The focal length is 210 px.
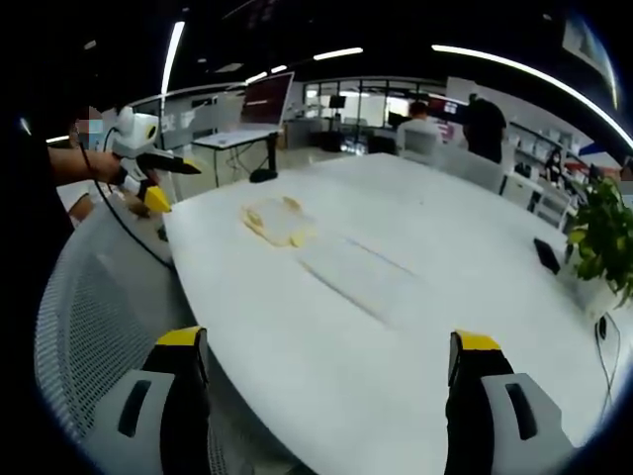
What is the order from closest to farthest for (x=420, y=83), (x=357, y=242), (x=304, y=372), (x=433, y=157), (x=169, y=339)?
(x=169, y=339), (x=304, y=372), (x=357, y=242), (x=433, y=157), (x=420, y=83)

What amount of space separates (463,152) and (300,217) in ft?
3.312

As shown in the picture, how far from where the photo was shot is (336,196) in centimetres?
54.8

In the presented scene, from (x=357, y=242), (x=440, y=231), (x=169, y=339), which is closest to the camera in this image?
(x=169, y=339)

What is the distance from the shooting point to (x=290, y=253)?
34.6cm

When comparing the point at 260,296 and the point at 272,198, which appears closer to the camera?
the point at 260,296

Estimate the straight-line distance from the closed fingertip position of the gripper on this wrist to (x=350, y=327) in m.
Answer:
0.120

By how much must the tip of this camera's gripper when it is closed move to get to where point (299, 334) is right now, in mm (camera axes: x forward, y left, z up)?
(97, 41, -53)

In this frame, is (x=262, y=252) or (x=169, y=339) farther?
(x=262, y=252)

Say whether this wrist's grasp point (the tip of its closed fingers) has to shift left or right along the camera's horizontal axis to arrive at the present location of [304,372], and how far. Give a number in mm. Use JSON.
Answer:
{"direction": "left", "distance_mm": 33}

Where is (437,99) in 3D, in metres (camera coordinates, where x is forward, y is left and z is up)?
(2.386, -1.773, 2.232)

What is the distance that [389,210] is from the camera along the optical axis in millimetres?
495

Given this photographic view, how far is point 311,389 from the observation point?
0.170 m

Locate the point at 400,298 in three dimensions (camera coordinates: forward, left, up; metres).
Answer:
(0.273, -0.105, -0.080)

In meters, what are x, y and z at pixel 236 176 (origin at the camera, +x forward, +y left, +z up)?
(1.035, 0.480, 0.352)

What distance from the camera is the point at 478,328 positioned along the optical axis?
219 millimetres

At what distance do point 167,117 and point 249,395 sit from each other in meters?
6.502

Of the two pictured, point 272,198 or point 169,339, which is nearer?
point 169,339

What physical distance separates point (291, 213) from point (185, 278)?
10.28 inches

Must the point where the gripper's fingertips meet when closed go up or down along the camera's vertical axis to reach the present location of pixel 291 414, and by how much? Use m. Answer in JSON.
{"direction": "down", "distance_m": 0.109}

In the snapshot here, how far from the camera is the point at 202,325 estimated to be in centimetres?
22.0

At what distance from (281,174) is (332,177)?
183mm

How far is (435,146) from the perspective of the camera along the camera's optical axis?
38.60 inches

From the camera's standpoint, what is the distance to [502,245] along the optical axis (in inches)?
15.36

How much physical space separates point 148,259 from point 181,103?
6276mm

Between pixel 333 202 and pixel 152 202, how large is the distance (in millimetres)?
401

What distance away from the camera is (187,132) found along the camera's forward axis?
4196mm
